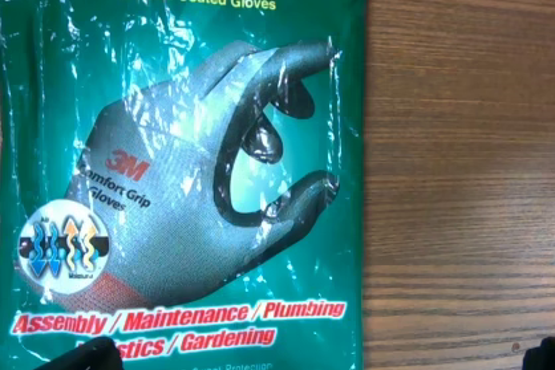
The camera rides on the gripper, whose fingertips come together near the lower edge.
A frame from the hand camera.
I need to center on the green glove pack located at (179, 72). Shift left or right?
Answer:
left
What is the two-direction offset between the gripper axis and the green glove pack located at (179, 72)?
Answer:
0.053 m to the left and 0.048 m up
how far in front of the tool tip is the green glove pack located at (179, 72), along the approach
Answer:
0.088 m
